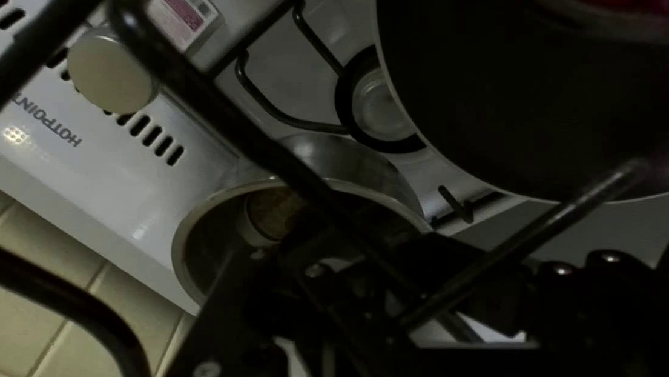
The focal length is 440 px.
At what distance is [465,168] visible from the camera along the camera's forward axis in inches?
10.60

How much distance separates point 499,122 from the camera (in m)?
0.274

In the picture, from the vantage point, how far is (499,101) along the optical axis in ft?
0.890

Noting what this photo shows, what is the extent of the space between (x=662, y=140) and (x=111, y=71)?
309 millimetres

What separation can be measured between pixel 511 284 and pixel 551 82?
18.9 centimetres

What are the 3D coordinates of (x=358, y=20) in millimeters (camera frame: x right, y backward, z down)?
(17, -308, -115)

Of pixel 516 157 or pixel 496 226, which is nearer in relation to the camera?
pixel 516 157

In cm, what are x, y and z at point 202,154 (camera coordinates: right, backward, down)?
(-10.6, -35.7, -2.7)

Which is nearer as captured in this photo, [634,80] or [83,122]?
[634,80]

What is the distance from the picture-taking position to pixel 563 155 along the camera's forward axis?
10.91 inches

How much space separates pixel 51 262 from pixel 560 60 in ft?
1.253

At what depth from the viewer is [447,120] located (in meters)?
0.264

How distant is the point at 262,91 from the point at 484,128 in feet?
0.561

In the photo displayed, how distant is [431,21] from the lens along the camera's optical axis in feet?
0.792

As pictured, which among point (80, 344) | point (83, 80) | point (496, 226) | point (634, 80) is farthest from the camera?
point (496, 226)

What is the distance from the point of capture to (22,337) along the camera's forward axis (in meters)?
0.317

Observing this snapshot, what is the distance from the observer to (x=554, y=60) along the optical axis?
0.858 feet

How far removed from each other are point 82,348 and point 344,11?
0.321 m

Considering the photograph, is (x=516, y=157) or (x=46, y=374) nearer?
(x=516, y=157)

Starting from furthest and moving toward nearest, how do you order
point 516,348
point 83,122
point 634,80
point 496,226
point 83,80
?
point 496,226 > point 83,122 > point 634,80 > point 83,80 > point 516,348

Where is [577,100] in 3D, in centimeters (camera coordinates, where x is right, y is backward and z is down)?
(14.6, -26.8, -5.3)

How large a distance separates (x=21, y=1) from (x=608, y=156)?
1.261ft

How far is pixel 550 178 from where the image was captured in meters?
0.279
